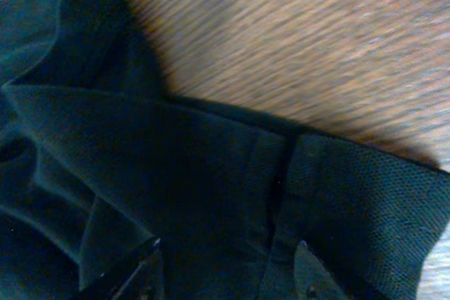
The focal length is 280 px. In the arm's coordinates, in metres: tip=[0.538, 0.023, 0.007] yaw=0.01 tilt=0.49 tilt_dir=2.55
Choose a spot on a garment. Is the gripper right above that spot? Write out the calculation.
Garment: at (293, 215)
Going straight down, the gripper lands at: (235, 246)
Gap right in the picture ~ 0.020 m
Gap up in the picture ~ 0.015 m
Picture right, in the arm's axes = (cos(yaw), sin(yaw)) = (cos(0.01), sin(0.01)) = (1.000, 0.010)
Picture up, in the arm's axes = (-sin(yaw), cos(yaw)) = (-0.010, 1.000)
Move = gap right * picture right + gap up * picture up = 0.020 * (1.000, 0.010) + 0.015 * (-0.010, 1.000) = (0.020, 0.015) m
Target = tip + move = (0.538, 0.023) + (0.020, 0.015) = (0.558, 0.038) m
Length of the move = sqrt(0.020**2 + 0.015**2) = 0.025 m
Lined up (within 0.02 m)? 0.025 >= 0.02, so no
